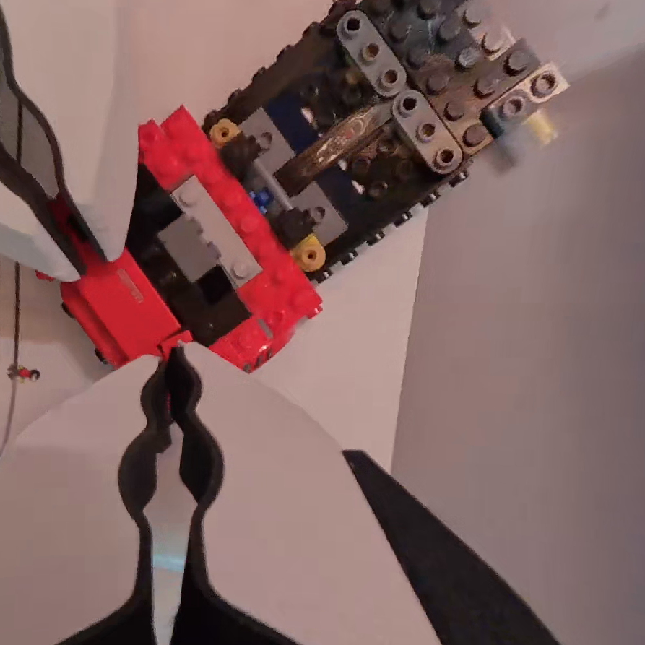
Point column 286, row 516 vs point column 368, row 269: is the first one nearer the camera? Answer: yes
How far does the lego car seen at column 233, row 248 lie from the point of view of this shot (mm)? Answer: 160 millimetres
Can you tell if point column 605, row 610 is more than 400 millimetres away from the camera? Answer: no
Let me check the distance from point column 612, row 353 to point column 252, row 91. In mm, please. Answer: 119 millimetres
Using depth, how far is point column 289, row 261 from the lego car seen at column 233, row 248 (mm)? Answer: 15 millimetres
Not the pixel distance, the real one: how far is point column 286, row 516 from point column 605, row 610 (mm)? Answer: 142 millimetres
